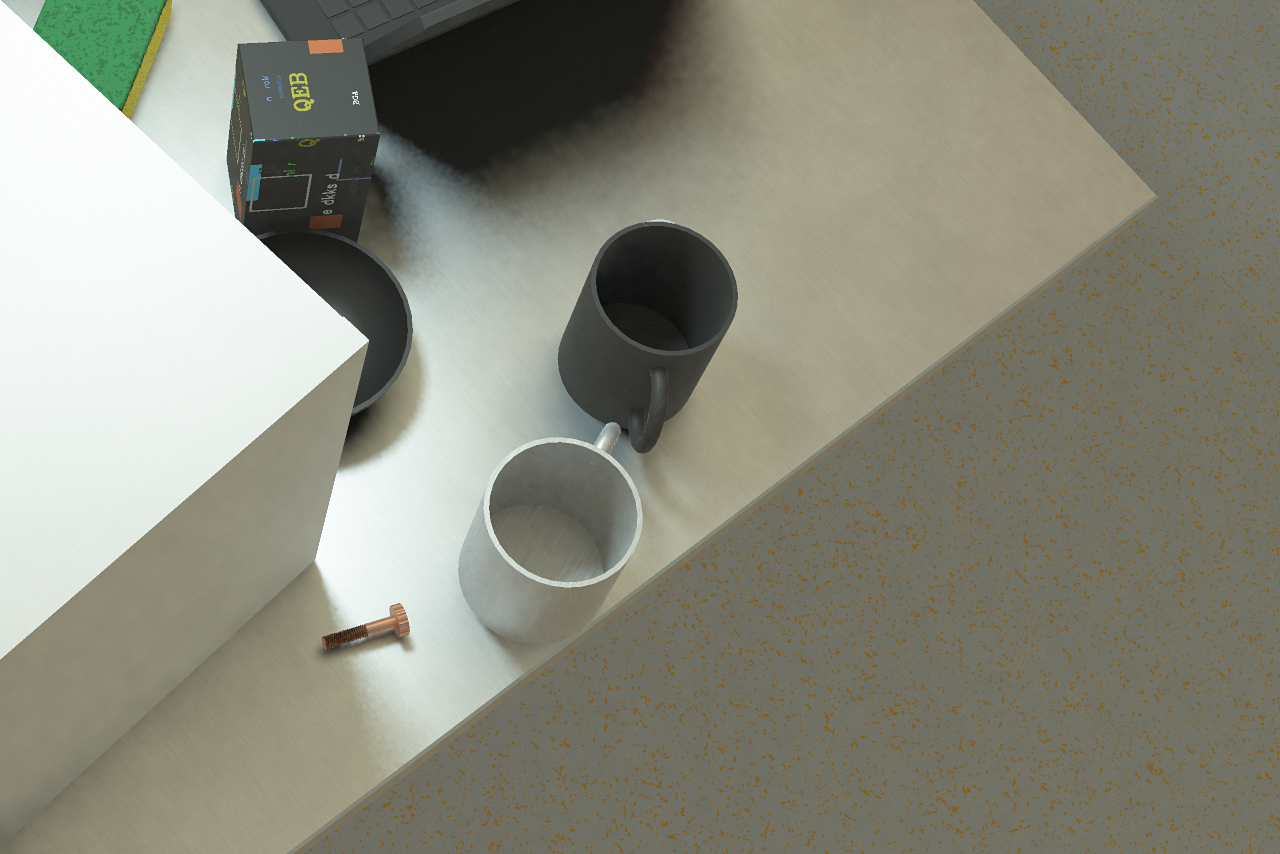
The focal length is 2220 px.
How long would a straight line from the box near (302,136) to the mug near (552,536) be (cm)?
28 cm.
How long would a straight line from the spot at (473,210) to the spot at (883,281) be (cm)?
27 cm.
How long would a straight line from the bolt near (372,628) to the spot at (381,28) be (cm)?
41 cm.
